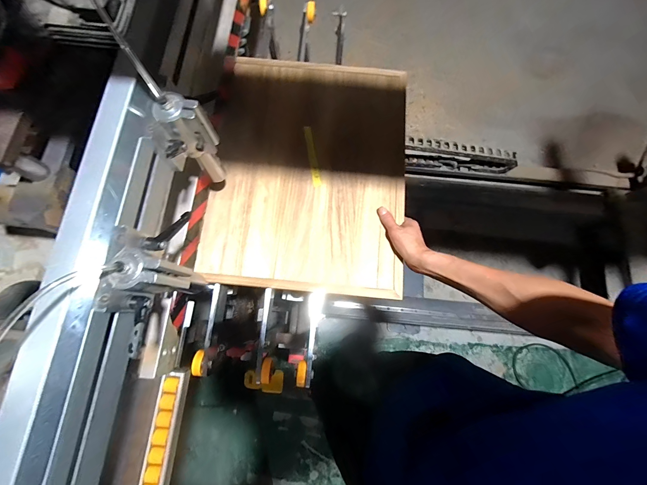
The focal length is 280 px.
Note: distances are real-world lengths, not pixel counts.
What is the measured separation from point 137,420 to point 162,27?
0.628m

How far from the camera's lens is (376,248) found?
570 millimetres

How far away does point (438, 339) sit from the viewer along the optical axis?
1426 millimetres

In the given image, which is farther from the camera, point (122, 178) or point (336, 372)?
point (336, 372)

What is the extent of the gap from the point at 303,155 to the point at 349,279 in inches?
11.70

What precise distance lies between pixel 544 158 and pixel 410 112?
93.7cm

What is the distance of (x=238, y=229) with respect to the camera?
1.895 ft

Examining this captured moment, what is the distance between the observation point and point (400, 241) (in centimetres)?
54.6

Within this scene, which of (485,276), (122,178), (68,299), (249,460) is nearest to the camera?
(68,299)

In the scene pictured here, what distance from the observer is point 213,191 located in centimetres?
59.8

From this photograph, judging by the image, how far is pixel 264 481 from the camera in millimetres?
1234

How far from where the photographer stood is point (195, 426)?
126.7cm

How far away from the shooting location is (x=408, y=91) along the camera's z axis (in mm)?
1934

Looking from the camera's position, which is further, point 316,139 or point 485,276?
point 316,139

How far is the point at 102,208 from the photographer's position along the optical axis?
1.084ft

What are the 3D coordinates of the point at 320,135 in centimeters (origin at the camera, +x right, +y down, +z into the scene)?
(-0.8, -24.5, 63.2)

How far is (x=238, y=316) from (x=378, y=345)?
0.768 m

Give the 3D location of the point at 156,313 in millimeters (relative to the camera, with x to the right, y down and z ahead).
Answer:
(-281, 119, 468)

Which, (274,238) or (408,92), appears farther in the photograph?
(408,92)

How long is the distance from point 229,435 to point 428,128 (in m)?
2.011

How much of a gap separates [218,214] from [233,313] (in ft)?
1.570

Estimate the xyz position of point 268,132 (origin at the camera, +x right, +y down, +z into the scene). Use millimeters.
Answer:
(-126, -251, 633)

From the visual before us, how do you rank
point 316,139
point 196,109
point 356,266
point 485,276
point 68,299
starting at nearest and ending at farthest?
1. point 68,299
2. point 196,109
3. point 485,276
4. point 356,266
5. point 316,139
